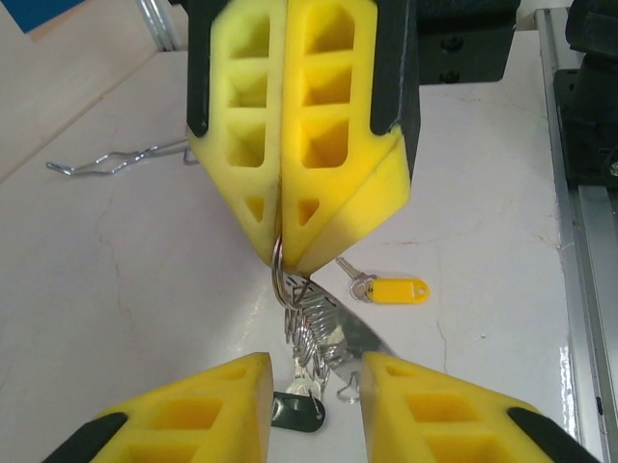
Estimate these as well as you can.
How much left-right adjustment before the fingers are lined up with the black-headed key at <297, 414> in millimeters? Number only. Positive means right. -> -10
In which direction and by how much should the end effector translate sideways to align with the yellow-headed key at <391, 290> in millimeters? Number only. Use signs: + is right. -> 62
Wrist camera view: which way, up or down, to aim the gripper at the black-headed key at <297, 414>? -> down
